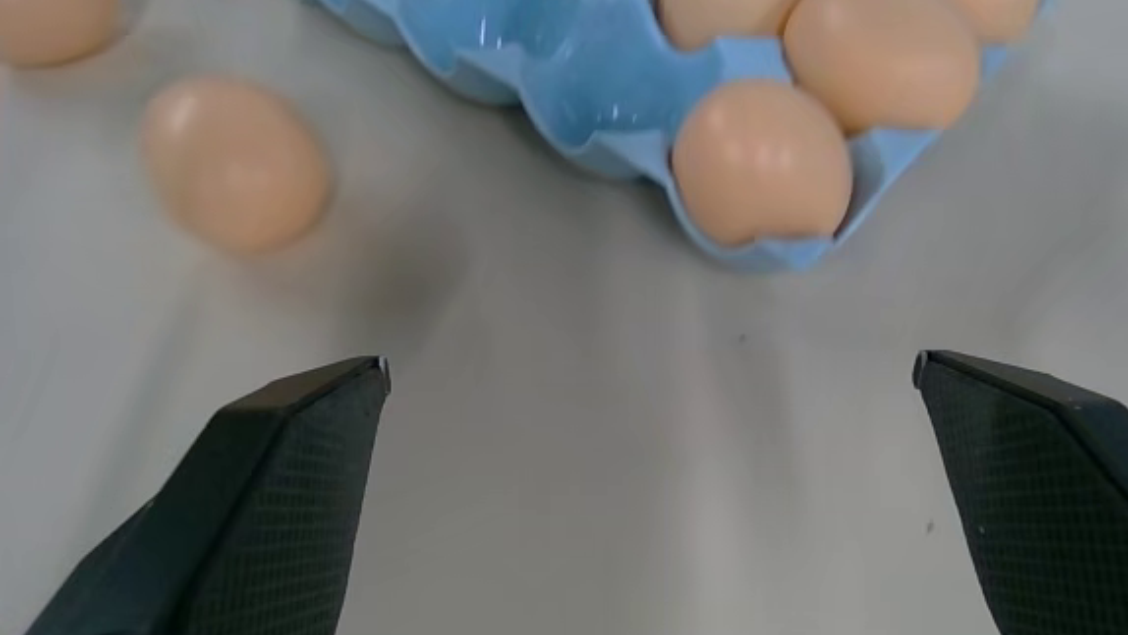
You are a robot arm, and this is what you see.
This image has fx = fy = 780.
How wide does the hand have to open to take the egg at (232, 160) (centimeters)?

Approx. 3.9 centimeters

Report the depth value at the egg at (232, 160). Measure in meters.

Approx. 0.181 meters

